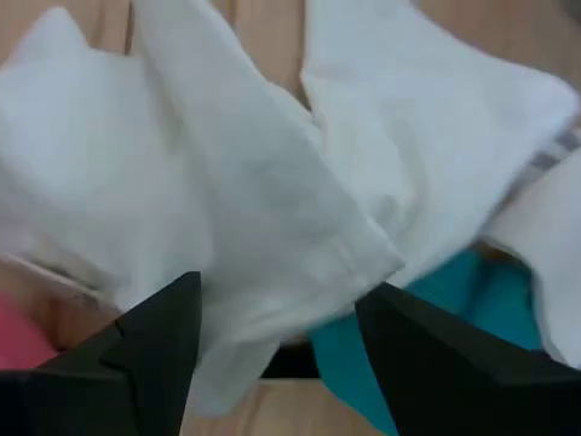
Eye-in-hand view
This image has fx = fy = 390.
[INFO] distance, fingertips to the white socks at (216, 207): 0.030 m
